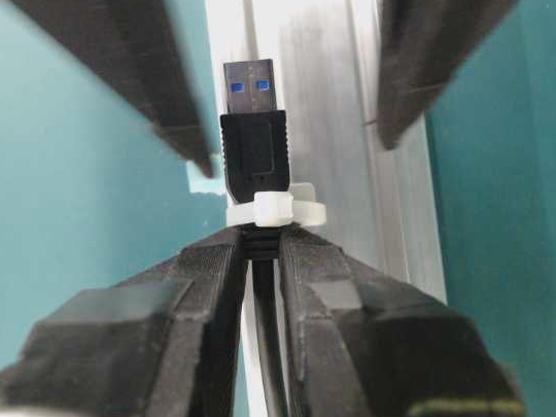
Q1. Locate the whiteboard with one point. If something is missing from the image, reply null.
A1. null

Q2. Give the depth of pixel [344, 113] relative to the camera. (in centimetres) A rough figure will do.
A2. 21 cm

Q3. Need depth of pixel [13, 93] from the camera. (in centimetres) A rough figure will do.
A3. 22 cm

Q4. Compare the plug with pixel [539, 383]: which one is closer to the camera? If something is missing from the image, reply null.
A4. The plug

